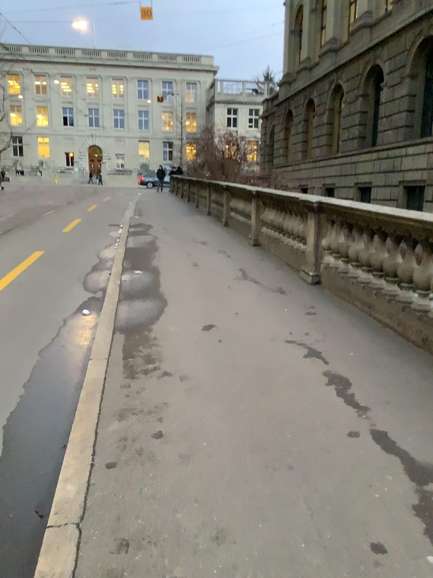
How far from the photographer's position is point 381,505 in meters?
2.16

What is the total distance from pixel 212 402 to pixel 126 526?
46.2 inches

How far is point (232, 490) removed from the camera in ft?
7.46

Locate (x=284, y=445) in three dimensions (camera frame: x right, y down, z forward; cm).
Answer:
(38, 89, 263)

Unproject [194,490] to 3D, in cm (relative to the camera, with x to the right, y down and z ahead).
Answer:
(-10, 99, 227)

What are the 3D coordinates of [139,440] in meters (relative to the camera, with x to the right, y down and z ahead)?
(-0.43, 0.89, 2.68)

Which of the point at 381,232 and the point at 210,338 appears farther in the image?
the point at 381,232

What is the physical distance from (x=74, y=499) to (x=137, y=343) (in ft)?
6.53

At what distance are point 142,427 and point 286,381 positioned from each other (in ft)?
3.66

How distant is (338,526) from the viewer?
204cm

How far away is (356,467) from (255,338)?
1.89m

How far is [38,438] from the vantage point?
2.86m

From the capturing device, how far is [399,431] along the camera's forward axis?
272 cm

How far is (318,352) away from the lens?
3889mm

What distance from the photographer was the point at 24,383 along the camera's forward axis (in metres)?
3.57

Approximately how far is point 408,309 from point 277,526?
265 cm

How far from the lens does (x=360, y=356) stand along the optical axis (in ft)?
12.4

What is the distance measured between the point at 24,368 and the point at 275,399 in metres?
2.05

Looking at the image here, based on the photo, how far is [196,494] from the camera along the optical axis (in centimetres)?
224
